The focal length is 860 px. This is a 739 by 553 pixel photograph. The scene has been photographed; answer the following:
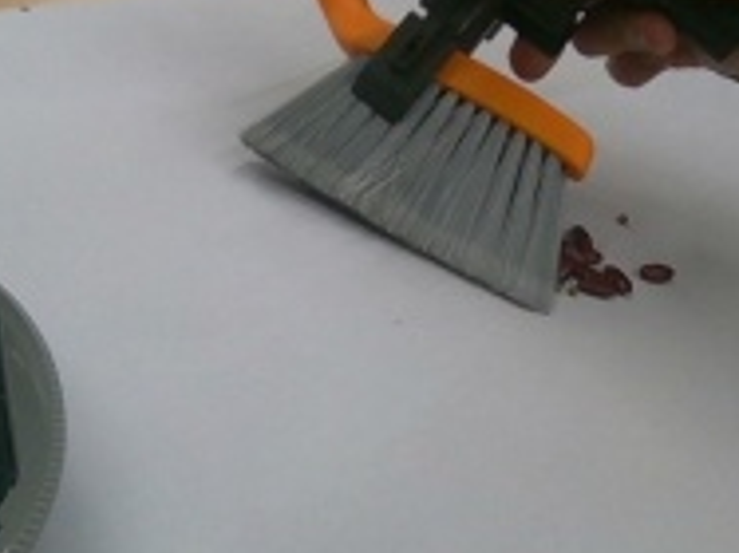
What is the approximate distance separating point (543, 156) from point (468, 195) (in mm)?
39

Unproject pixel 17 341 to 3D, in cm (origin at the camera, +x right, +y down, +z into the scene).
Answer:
(-9.1, 1.7, 21.9)

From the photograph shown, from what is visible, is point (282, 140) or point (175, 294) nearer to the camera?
point (175, 294)

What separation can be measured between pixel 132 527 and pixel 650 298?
23.4cm

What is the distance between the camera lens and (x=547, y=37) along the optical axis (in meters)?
0.353

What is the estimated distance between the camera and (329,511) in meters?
0.230

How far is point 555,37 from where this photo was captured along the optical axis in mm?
353

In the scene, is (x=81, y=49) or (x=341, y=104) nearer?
(x=341, y=104)

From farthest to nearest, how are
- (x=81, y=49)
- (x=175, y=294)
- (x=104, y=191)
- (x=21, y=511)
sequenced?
1. (x=81, y=49)
2. (x=104, y=191)
3. (x=175, y=294)
4. (x=21, y=511)

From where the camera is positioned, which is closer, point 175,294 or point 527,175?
point 175,294

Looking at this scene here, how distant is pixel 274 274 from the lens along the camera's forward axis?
31.1cm

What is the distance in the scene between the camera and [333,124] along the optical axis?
355mm

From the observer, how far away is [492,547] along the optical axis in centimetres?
23.3

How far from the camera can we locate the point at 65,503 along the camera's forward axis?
0.697 feet

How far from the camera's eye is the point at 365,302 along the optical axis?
0.310m

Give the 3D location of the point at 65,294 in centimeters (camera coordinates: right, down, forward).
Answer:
(-9.9, 0.6, 27.7)

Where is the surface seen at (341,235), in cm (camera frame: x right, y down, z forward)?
(-1.1, -1.6, 34.3)

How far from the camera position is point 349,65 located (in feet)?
1.194

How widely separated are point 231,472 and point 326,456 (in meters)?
0.028

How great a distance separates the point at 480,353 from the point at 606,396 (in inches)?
1.80

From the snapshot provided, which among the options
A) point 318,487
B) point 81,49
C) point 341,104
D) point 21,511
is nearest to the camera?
point 21,511

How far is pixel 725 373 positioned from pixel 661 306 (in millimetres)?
40

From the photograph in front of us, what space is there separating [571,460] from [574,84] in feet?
1.099
